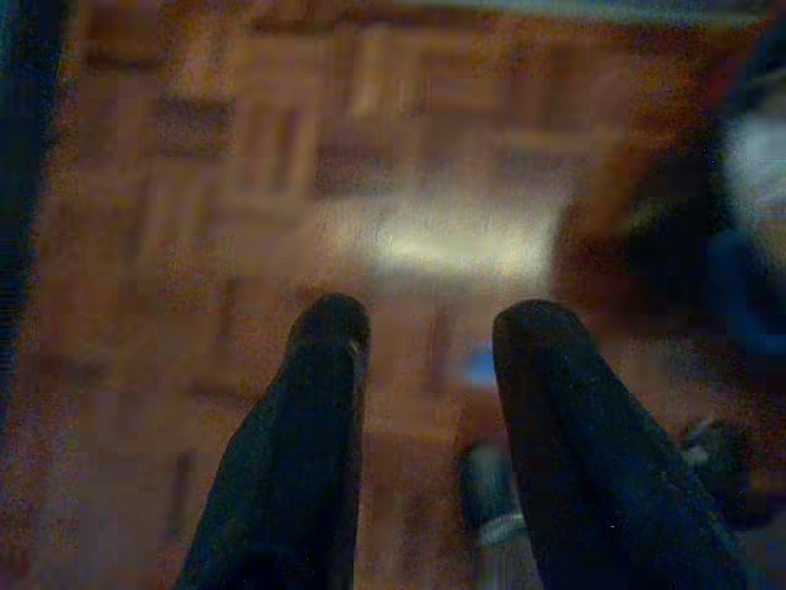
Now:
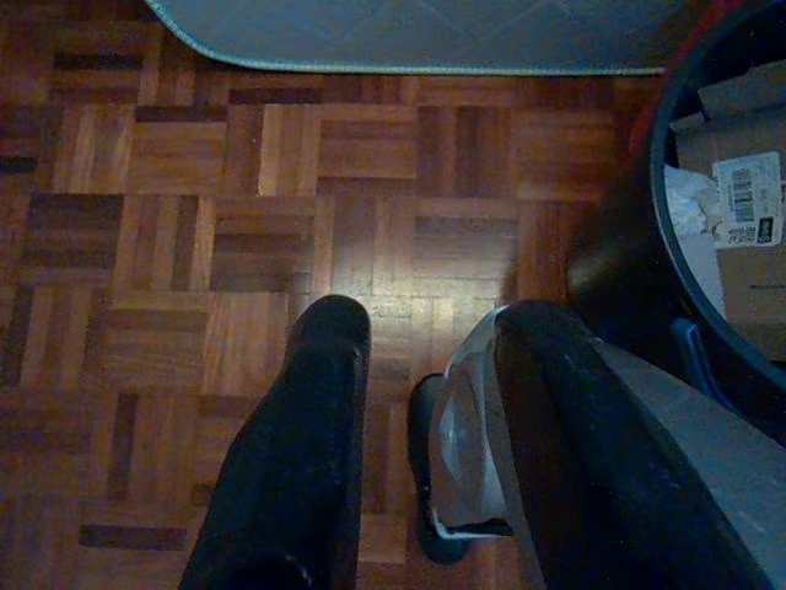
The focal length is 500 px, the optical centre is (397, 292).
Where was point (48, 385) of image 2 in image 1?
[162, 266]
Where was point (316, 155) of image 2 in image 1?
[412, 78]
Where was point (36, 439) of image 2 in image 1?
[151, 311]
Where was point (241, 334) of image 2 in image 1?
[333, 236]
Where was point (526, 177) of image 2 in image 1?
[605, 115]
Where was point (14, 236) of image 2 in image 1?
[135, 132]
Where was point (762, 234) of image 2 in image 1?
out of view
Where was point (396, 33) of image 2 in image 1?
out of view
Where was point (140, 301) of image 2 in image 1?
[245, 199]
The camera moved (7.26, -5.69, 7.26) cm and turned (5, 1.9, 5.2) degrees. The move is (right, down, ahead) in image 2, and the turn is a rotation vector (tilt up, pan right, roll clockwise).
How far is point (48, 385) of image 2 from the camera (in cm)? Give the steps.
Same point in image 1: (162, 266)
Lens distortion: small
With the camera's turn undone = (162, 266) rotated by (-5, -1.9, -5.2) degrees = (142, 332)
Disparity in x = 142 - 48 = 94 px
Pixels from centre = 142 - 397 = -255 px
Depth = (focal length · move right - pixels from centre · move ahead) / disparity = (500 · 7.26 - (-255) · 7.26) / 94 = (3630 - (-1851.3)) / 94 = 5481.3 / 94 = 58.3 cm
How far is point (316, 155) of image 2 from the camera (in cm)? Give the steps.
Same point in image 1: (412, 78)
Lens distortion: small
With the camera's turn undone = (412, 78) rotated by (-5, -1.9, -5.2) degrees = (378, 128)
Disparity in x = 378 - 316 = 62 px
Pixels from centre = 378 - 397 = -19 px
Depth = (focal length · move right - pixels from centre · move ahead) / disparity = (500 · 7.26 - (-19) · 7.26) / 62 = (3630 - (-137.94)) / 62 = 3767.94 / 62 = 60.8 cm
